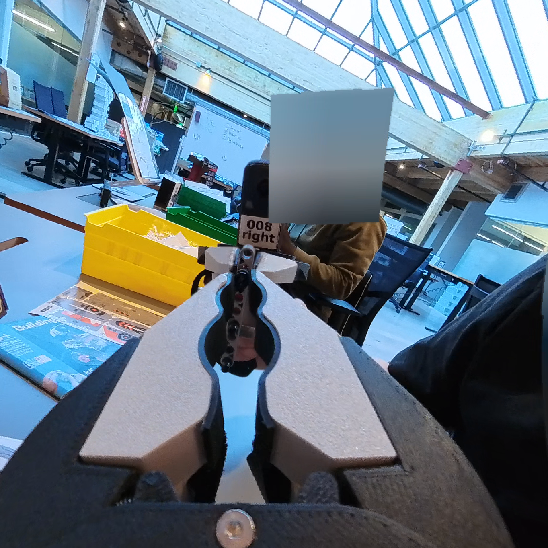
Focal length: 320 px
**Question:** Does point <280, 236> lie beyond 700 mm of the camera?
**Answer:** no

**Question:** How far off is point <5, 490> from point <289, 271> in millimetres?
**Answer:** I'd say 177 mm.

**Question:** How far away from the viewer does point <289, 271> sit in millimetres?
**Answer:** Maybe 214 mm.

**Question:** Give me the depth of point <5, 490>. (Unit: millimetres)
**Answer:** It's about 51 mm away.

